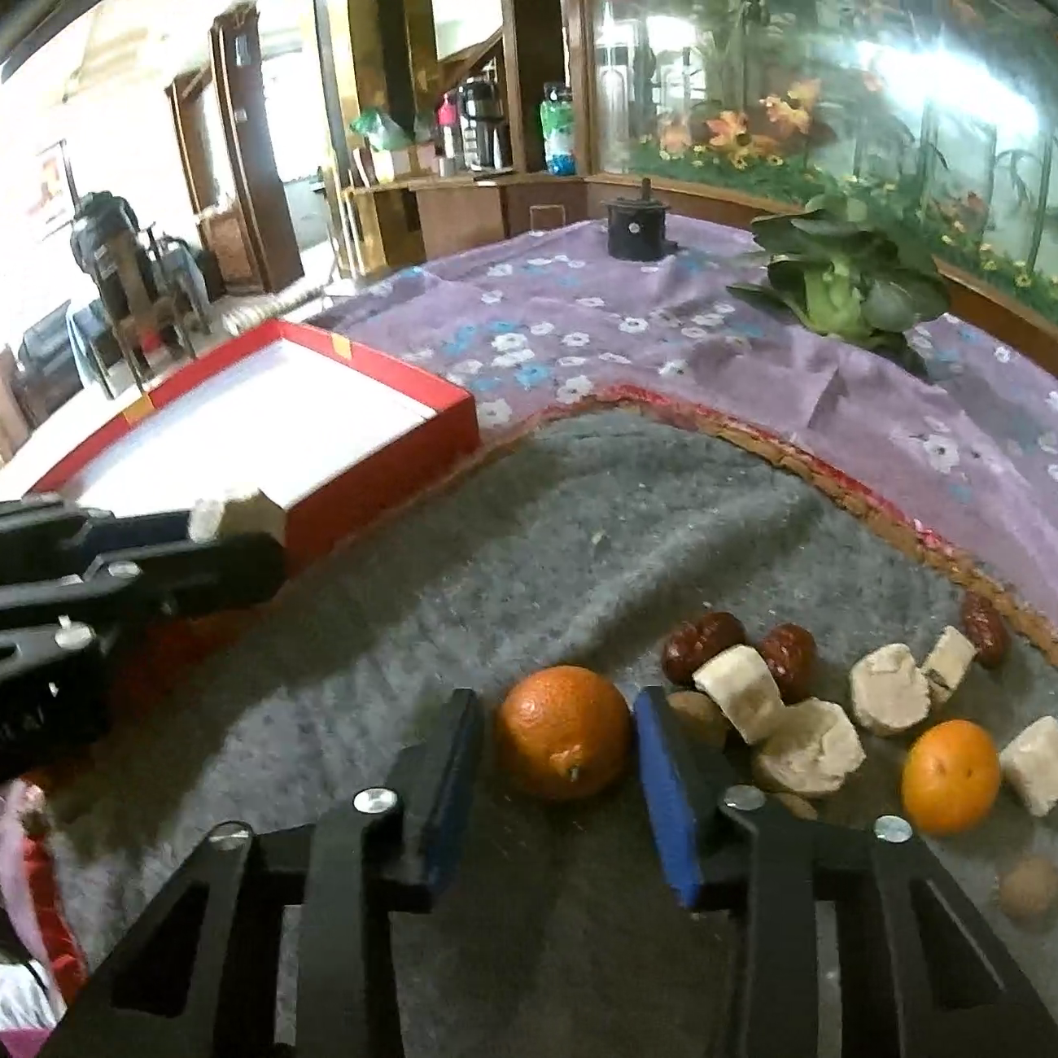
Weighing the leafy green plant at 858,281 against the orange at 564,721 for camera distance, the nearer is the orange.
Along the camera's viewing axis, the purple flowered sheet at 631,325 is 12 in out.
